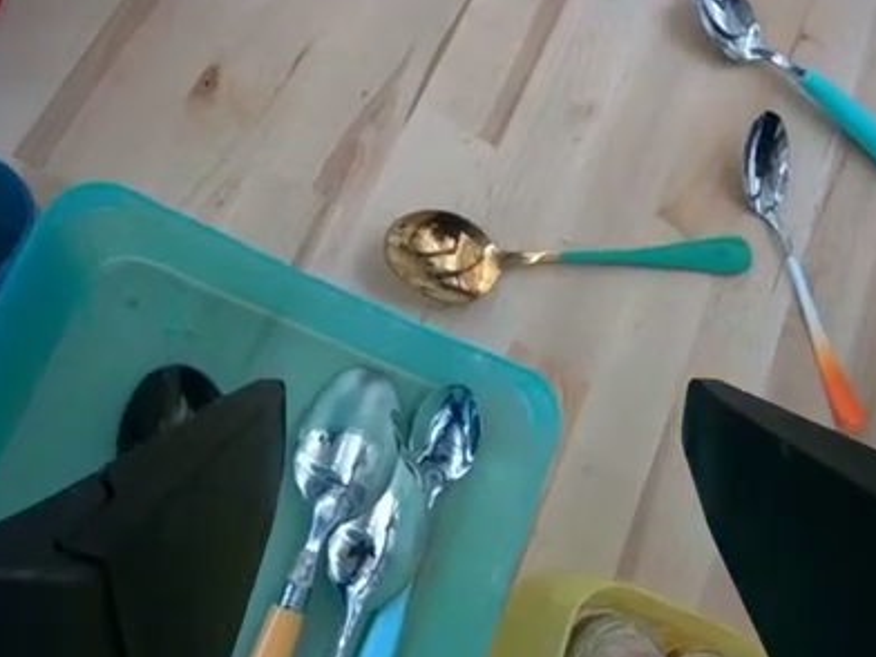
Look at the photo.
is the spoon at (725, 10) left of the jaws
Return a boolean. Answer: False
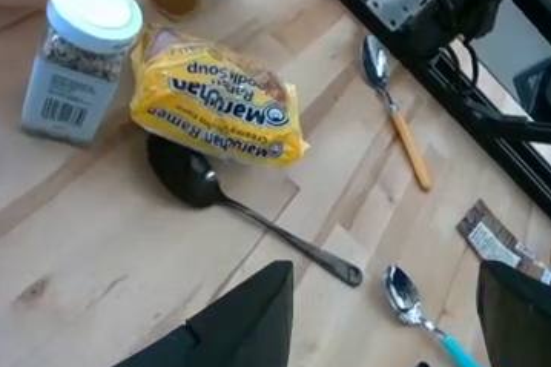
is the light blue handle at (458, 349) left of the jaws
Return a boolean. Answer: False
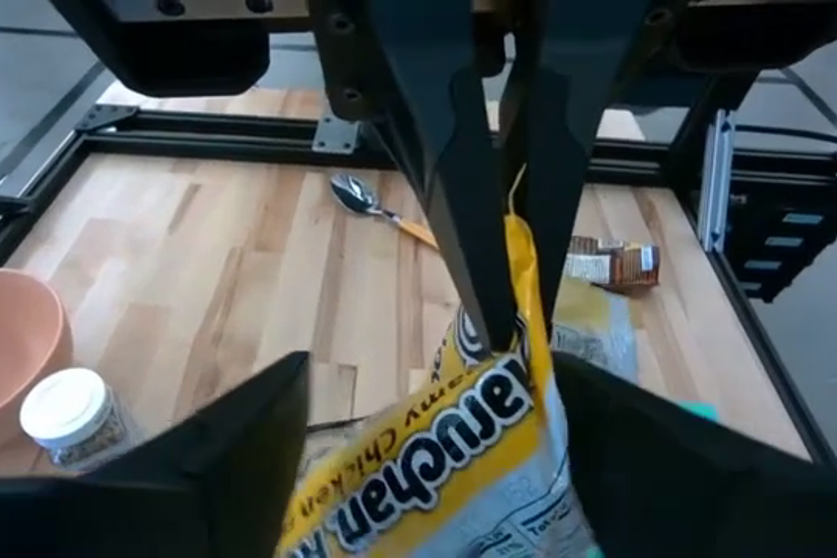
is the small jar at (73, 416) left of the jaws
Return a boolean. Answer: True
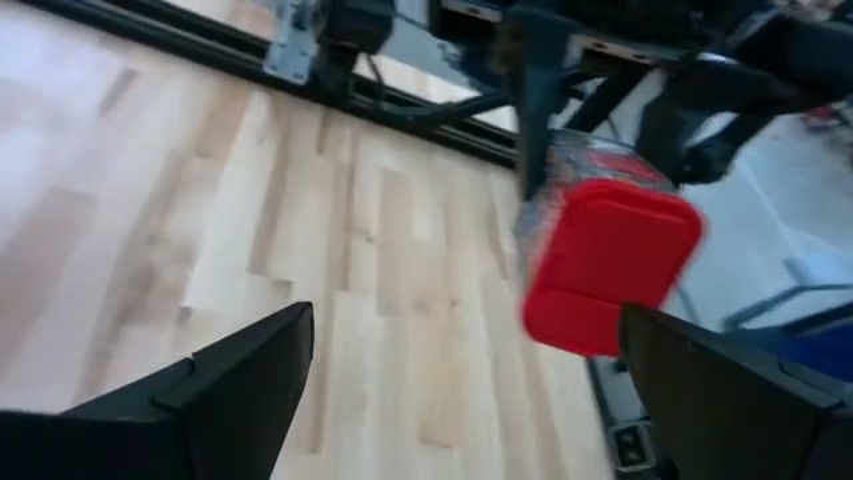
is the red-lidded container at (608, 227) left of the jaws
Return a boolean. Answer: False
